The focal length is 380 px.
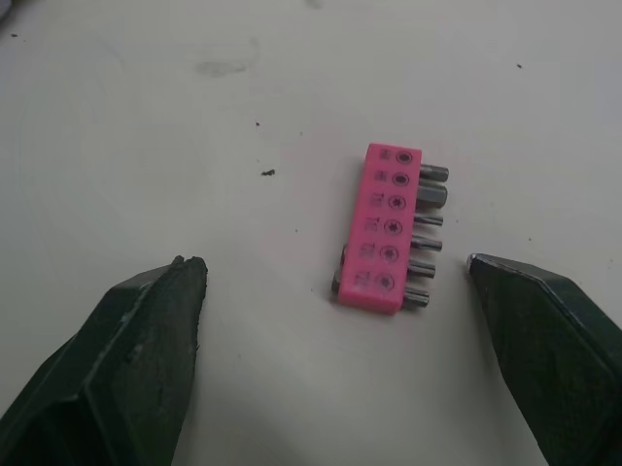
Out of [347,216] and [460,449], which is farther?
[347,216]

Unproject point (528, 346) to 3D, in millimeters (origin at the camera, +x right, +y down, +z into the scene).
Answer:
(42, 22, 73)

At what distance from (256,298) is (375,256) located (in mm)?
32

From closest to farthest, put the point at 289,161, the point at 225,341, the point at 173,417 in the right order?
the point at 173,417 → the point at 225,341 → the point at 289,161

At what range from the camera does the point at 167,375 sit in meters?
0.070

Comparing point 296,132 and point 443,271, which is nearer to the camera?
point 443,271

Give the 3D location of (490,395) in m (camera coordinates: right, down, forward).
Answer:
(0.041, 0.037, 0.087)

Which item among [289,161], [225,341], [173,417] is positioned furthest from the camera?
[289,161]

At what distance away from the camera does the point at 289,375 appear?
0.089m

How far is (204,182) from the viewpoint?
0.113 metres

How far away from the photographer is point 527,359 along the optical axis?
0.242 ft

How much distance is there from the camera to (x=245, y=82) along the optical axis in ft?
0.436

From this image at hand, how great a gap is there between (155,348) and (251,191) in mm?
57

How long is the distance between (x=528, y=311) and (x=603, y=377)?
18 mm

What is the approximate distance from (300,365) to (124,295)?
4.3 cm

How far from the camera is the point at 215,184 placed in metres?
0.113

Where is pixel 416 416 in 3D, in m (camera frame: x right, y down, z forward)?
(0.024, 0.041, 0.085)

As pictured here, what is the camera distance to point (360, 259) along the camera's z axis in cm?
9.3

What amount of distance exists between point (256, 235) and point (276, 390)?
4.0cm

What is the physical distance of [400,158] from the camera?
0.105 m

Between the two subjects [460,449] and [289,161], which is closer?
[460,449]

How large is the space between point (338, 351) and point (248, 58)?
108 mm

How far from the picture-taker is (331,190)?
10.9cm
